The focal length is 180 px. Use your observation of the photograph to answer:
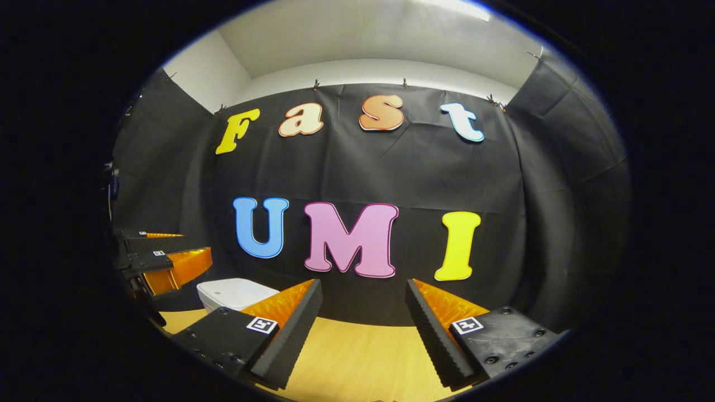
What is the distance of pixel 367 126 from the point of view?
687 millimetres

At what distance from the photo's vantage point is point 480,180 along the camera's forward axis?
610 mm

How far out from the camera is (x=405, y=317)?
0.617 meters

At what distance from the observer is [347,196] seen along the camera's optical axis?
0.664 meters

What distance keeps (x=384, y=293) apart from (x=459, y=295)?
340mm

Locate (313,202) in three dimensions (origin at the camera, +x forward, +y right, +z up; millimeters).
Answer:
(685, -189, 18)

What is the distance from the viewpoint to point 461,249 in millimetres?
601

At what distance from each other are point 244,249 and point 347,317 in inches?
24.07

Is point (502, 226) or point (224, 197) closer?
point (502, 226)

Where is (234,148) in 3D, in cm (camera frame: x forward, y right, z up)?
(70.9, -66.2, 34.4)

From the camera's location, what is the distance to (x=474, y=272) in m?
0.587

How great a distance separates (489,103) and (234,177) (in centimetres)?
145.5

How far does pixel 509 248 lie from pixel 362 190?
0.733m

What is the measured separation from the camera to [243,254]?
71.4cm

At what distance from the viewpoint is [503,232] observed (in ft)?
1.905

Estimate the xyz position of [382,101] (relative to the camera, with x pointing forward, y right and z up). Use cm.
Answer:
(69.7, 10.2, 56.2)

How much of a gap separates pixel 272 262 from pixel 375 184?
597 mm

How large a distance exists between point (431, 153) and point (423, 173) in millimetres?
108

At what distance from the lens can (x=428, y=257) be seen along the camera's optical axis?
617mm
